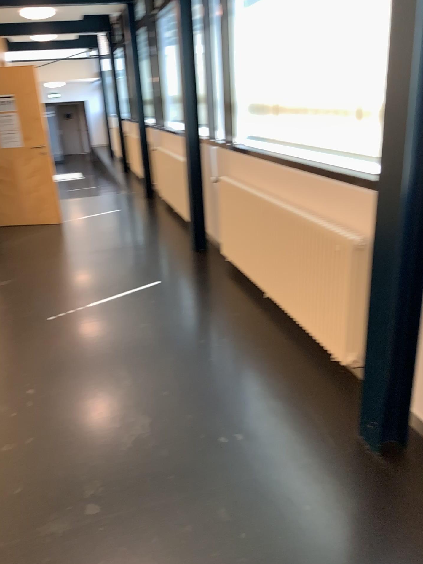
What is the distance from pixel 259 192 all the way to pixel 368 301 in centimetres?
167

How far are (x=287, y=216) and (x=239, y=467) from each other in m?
1.81

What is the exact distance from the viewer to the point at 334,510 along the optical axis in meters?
1.88

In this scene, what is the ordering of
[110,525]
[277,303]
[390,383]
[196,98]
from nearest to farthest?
1. [110,525]
2. [390,383]
3. [277,303]
4. [196,98]

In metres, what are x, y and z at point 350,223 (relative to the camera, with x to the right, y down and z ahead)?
(0.77, -0.33, 2.63)

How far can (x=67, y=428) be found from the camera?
2.43m

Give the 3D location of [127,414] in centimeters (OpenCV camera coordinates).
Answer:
(-44, 70, 251)

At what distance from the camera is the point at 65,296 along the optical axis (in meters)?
4.04

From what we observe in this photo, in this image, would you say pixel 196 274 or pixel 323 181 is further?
pixel 196 274

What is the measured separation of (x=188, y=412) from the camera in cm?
250

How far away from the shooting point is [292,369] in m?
2.82

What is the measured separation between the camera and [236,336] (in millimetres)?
3233

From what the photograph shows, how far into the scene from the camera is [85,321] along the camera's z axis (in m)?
3.57

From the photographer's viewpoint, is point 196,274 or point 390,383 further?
point 196,274

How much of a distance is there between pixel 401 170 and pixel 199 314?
214 centimetres

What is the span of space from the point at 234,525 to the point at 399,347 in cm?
97

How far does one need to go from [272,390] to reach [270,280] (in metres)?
1.34

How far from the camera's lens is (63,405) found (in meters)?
2.61

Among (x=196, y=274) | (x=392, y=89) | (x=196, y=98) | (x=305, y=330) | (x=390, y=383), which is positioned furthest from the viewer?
(x=196, y=98)

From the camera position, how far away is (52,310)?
12.5 ft

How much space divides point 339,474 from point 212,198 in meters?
3.44

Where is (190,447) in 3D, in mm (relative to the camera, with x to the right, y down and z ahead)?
(-101, 783, 2248)
